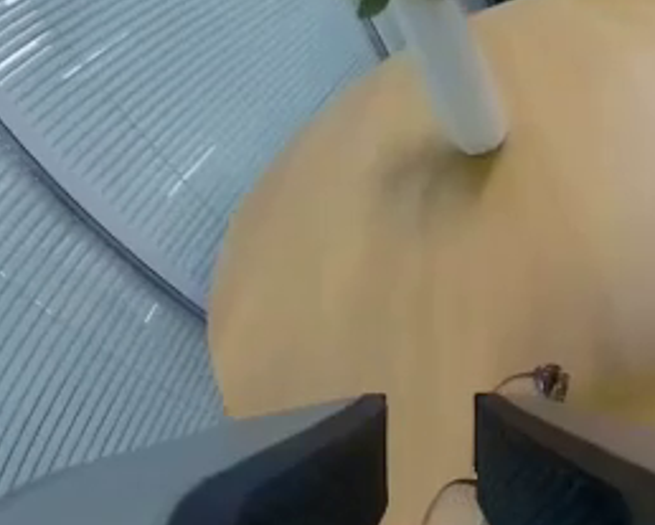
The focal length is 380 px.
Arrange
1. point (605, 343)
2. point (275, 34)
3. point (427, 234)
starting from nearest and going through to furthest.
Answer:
point (605, 343)
point (427, 234)
point (275, 34)

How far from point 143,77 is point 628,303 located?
2.641 ft

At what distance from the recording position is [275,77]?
88.8 centimetres

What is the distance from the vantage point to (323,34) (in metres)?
1.01

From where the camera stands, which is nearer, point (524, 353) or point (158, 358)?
point (524, 353)

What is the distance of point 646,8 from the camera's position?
14.59 inches

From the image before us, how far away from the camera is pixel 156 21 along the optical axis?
663mm

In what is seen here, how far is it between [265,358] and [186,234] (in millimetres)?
447

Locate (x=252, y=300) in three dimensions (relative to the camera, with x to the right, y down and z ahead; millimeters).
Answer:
(-88, 45, 461)

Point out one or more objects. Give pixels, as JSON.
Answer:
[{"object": "glasses", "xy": [463, 521]}]

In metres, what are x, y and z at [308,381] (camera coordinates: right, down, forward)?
(-0.018, 0.103, 0.337)

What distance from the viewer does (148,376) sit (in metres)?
0.70

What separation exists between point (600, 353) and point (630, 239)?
9.5 cm

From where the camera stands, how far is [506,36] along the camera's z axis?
548mm

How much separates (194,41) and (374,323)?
720 millimetres

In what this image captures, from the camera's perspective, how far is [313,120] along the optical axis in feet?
2.51

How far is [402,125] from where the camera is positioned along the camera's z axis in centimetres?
52.9

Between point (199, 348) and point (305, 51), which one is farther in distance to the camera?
point (305, 51)
